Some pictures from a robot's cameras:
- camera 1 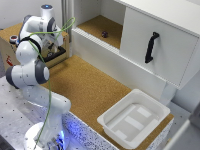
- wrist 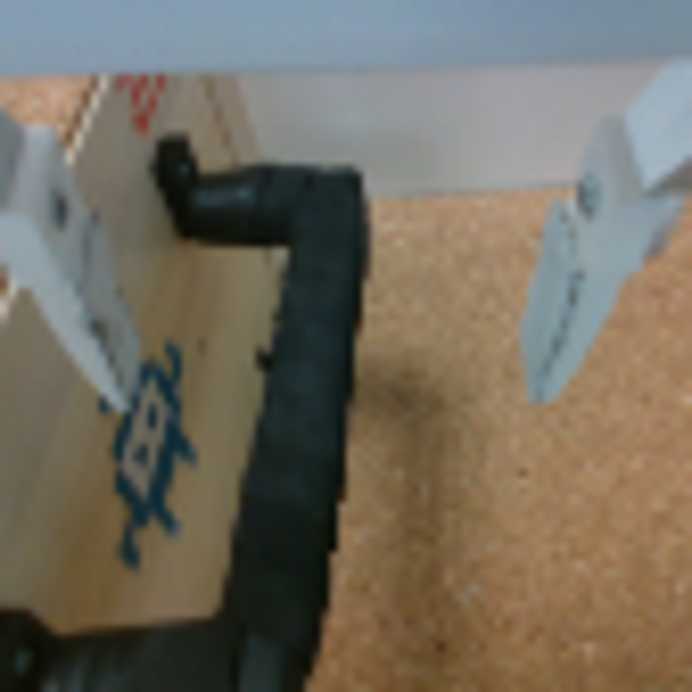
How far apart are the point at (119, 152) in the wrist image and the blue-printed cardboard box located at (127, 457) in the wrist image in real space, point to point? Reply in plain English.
10.8 cm
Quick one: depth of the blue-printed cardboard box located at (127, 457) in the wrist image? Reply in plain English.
I'd estimate 30.6 cm.
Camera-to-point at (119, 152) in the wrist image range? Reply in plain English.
The camera is 30.9 cm from the point at (119, 152) in the wrist image.
